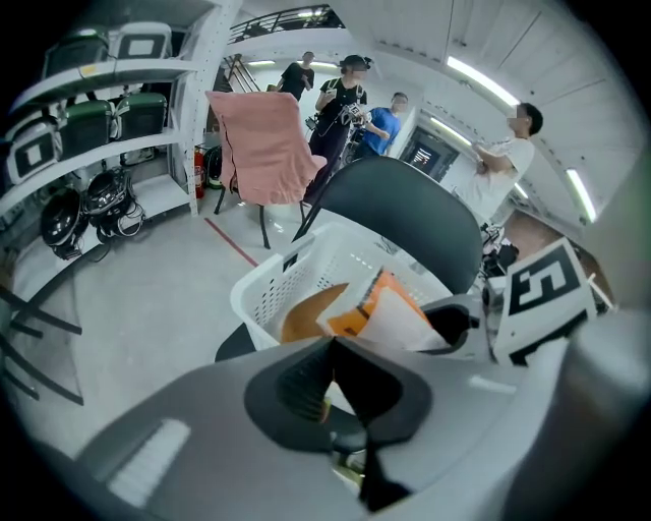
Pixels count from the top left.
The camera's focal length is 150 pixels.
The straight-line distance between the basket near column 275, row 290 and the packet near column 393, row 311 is 161mm.
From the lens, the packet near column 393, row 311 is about 132mm away.
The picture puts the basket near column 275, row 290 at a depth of 215mm.
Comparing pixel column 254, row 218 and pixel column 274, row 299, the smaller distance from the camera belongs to pixel column 274, row 299.
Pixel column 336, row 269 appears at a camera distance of 365mm.
